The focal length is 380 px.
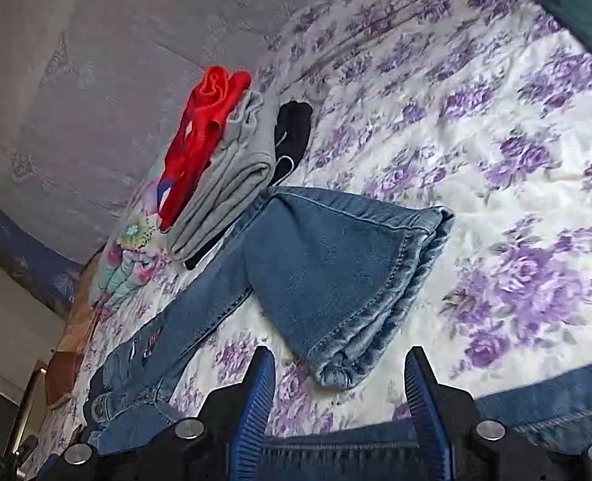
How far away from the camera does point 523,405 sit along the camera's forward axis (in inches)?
4.22

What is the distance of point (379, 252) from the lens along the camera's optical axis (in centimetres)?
22.9

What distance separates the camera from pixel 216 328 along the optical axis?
37.8 centimetres

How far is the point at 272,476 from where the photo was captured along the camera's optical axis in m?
0.175

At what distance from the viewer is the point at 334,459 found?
0.505ft

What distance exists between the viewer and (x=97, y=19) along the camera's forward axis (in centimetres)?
78.3

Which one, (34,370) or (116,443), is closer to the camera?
(116,443)

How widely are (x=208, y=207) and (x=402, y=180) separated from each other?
1.055 feet

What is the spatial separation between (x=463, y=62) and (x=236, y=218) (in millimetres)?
352

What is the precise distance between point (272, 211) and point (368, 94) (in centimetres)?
20.2

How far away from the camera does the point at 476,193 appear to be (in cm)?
20.3

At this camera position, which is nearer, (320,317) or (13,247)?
(320,317)

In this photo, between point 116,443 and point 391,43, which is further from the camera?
point 391,43

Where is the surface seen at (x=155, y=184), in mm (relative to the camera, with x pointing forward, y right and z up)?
(826, -320, 127)

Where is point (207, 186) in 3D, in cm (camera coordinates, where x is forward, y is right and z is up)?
(50.5, -12.0, 7.2)

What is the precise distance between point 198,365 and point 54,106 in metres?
1.033

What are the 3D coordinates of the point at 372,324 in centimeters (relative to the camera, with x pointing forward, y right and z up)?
(20.3, 4.2, -4.6)

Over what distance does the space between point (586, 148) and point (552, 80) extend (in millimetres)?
81

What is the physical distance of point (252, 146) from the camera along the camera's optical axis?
1.592 ft

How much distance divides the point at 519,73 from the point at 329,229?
0.193 metres

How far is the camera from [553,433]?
90mm

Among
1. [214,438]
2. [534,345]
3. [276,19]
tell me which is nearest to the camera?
[214,438]

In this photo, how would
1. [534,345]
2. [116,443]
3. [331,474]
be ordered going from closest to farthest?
[534,345], [331,474], [116,443]
